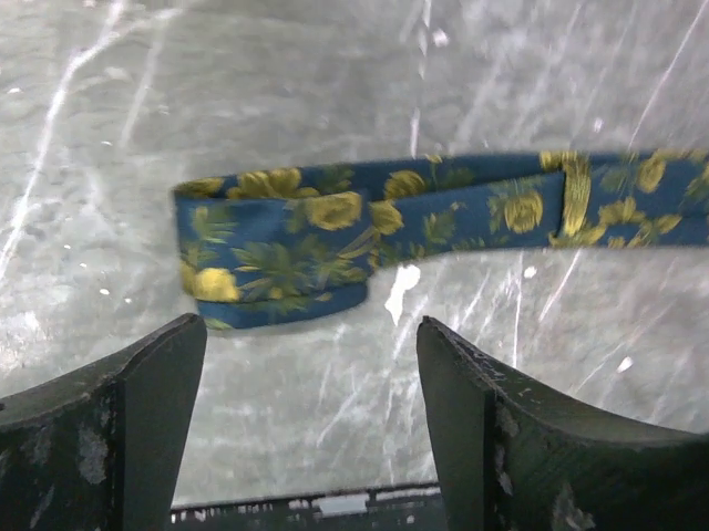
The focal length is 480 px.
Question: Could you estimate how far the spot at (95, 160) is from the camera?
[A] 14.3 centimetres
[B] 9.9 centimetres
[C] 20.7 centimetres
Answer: C

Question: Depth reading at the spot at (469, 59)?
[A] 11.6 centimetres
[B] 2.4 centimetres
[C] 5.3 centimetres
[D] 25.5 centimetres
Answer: D

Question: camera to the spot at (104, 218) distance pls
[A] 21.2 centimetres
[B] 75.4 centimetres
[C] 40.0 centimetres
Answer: A

